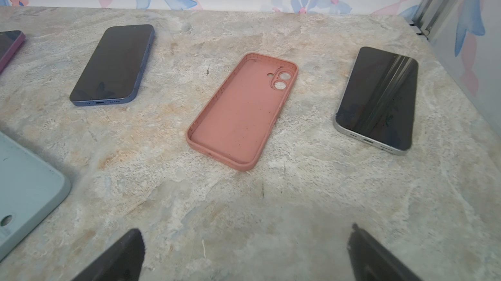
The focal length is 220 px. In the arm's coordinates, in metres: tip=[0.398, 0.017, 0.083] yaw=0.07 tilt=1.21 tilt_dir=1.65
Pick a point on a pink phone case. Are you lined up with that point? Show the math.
Pink phone case: pixel (229, 130)
Spot straight below the gripper: (244, 273)
Gap right in the picture ≈ -0.016 m
Gap up in the picture ≈ 0.113 m
Picture right, in the arm's axes = (cos(yaw), sin(yaw)) = (cos(0.07), sin(0.07)) = (0.998, 0.070)
Picture up, in the arm's axes = (-sin(yaw), cos(yaw)) = (-0.070, 0.998)
Move = gap right × picture right + gap up × picture up = -0.016 × (0.998, 0.070) + 0.113 × (-0.070, 0.998) = (-0.024, 0.112) m
Target = tip + move = (0.398, 0.017) + (-0.024, 0.112) = (0.374, 0.129) m
Length of the move = √((-0.024)² + 0.112²) = 0.115 m
Lined up (within 0.02 m)? 0.115 ≥ 0.02, so no
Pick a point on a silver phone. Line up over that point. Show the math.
Silver phone: pixel (375, 113)
Spot straight below the gripper: (244, 273)
Gap right in the picture ≈ 0.136 m
Gap up in the picture ≈ 0.129 m
Picture right, in the arm's axes = (cos(yaw), sin(yaw)) = (cos(0.07), sin(0.07)) = (0.998, 0.070)
Picture up, in the arm's axes = (-sin(yaw), cos(yaw)) = (-0.070, 0.998)
Move = gap right × picture right + gap up × picture up = 0.136 × (0.998, 0.070) + 0.129 × (-0.070, 0.998) = (0.127, 0.138) m
Target = tip + move = (0.398, 0.017) + (0.127, 0.138) = (0.525, 0.155) m
Length of the move = √(0.127² + 0.138²) = 0.188 m
Already lined up (within 0.02 m)? 0.188 ≥ 0.02, so no
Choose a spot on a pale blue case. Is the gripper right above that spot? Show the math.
Pale blue case: pixel (6, 184)
Spot straight below the gripper: (244, 273)
Gap right in the picture ≈ -0.206 m
Gap up in the picture ≈ 0.062 m
Picture right, in the arm's axes = (cos(yaw), sin(yaw)) = (cos(0.07), sin(0.07)) = (0.998, 0.070)
Picture up, in the arm's axes = (-sin(yaw), cos(yaw)) = (-0.070, 0.998)
Move = gap right × picture right + gap up × picture up = -0.206 × (0.998, 0.070) + 0.062 × (-0.070, 0.998) = (-0.210, 0.047) m
Target = tip + move = (0.398, 0.017) + (-0.210, 0.047) = (0.188, 0.064) m
Length of the move = √((-0.210)² + 0.047²) = 0.215 m
Lined up (within 0.02 m)? 0.215 ≥ 0.02, so no
